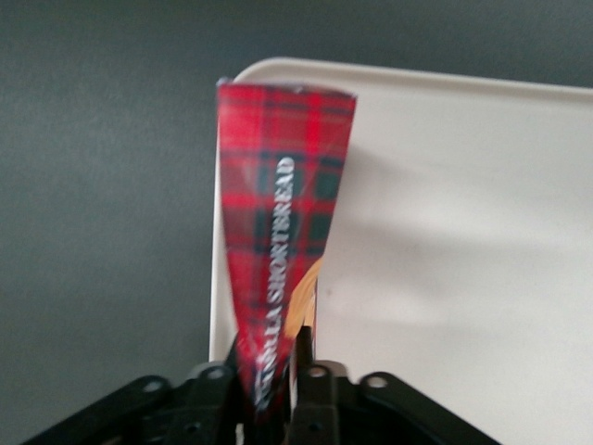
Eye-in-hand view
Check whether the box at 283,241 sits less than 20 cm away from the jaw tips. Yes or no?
Yes.
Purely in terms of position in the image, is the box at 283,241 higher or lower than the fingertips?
Higher.
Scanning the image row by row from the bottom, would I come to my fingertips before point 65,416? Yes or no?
No.
